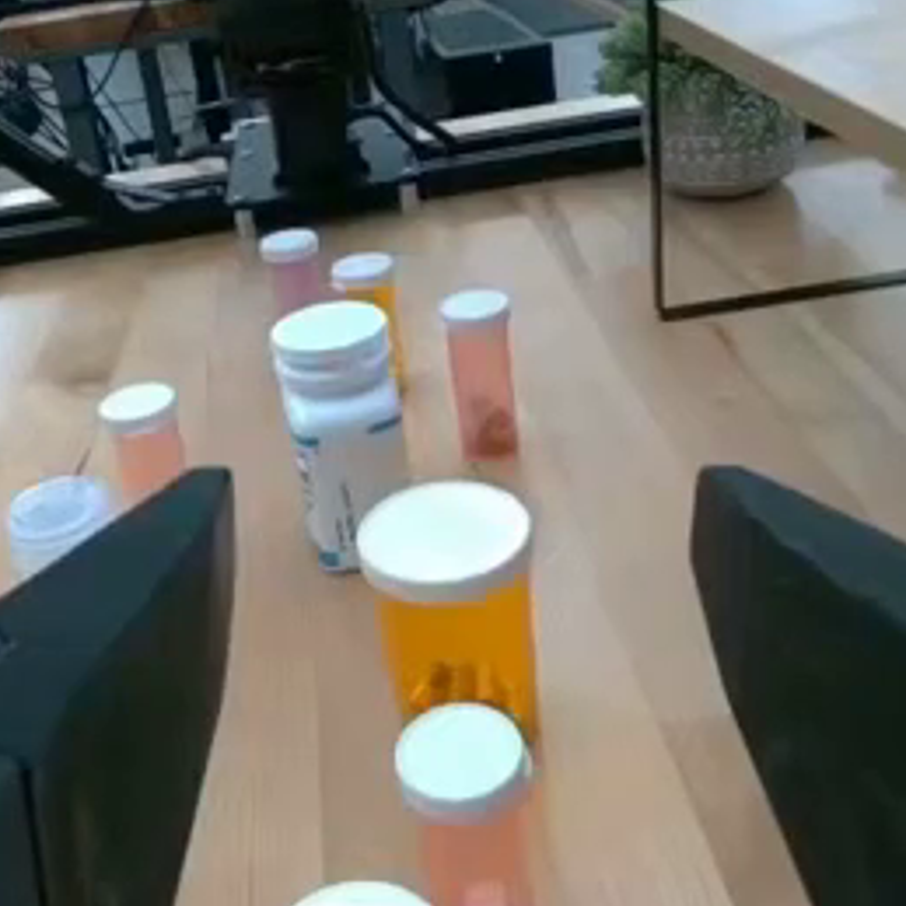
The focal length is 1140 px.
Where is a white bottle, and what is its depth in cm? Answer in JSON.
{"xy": [330, 337], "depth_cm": 36.9}
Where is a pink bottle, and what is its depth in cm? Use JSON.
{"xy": [470, 313], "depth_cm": 42.7}
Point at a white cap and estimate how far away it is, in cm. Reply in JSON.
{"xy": [439, 529], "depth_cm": 29.3}
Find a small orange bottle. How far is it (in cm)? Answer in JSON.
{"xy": [463, 753], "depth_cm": 22.8}
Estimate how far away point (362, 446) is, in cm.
37.3
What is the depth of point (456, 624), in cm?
28.2
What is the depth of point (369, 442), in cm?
37.3
